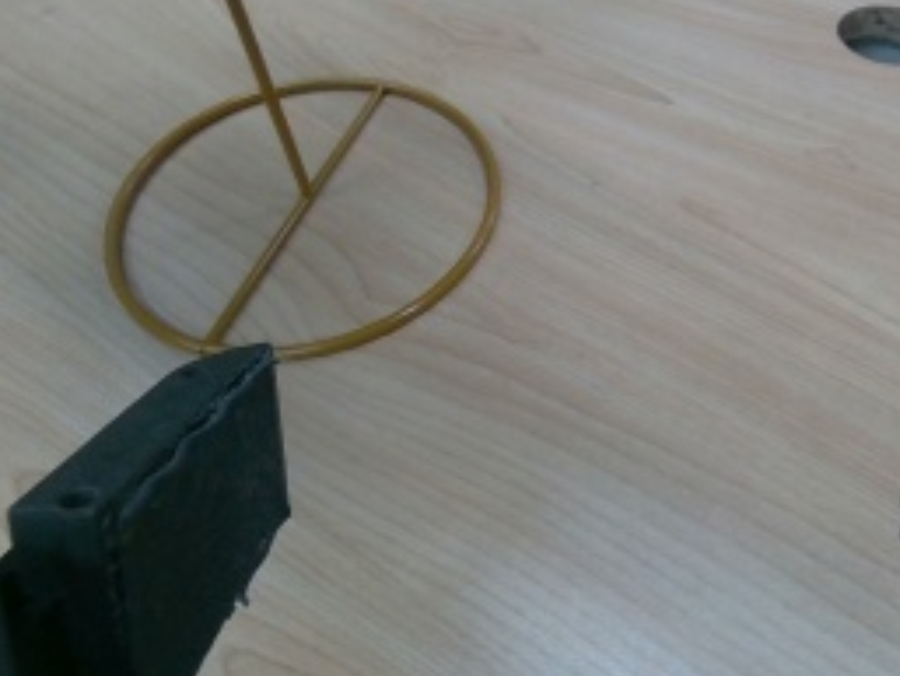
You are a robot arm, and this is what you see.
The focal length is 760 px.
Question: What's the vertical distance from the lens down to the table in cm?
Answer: 21.6

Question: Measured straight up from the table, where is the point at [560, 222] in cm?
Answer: 0.0

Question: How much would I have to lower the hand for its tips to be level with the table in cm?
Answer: 12.0

